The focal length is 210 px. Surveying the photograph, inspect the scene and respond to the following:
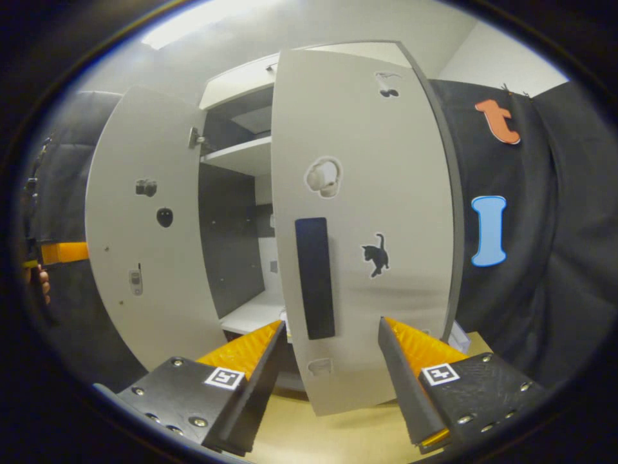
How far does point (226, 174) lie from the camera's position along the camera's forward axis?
1.716 feet

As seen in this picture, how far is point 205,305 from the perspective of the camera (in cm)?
39.7

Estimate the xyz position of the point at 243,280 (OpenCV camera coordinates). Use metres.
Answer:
(-0.193, 0.158, 0.568)

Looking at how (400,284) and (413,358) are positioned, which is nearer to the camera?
(413,358)

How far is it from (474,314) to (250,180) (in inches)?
41.89

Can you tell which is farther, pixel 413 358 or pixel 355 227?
pixel 355 227

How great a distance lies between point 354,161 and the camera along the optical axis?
233mm

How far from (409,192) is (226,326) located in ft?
1.582

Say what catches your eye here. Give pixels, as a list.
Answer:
- cat sticker (376, 254)
- dark vertical handle (314, 279)

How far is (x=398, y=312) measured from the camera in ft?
0.815

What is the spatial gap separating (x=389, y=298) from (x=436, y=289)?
7.7 centimetres

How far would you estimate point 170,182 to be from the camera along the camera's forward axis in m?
0.335

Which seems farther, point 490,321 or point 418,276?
point 490,321

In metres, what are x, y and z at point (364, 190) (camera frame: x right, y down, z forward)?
(0.065, -0.057, 0.237)

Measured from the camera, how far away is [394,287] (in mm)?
246

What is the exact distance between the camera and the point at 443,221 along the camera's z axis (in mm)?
240

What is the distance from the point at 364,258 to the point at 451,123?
830 mm

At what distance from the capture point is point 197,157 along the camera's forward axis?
1.325ft
